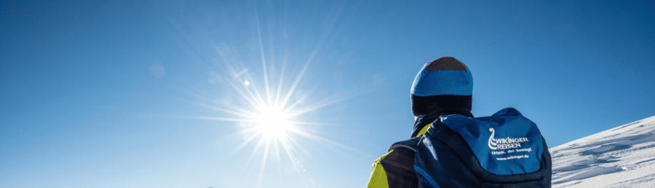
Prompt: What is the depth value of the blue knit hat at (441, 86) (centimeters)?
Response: 115.9

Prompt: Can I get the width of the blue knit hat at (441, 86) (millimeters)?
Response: 220

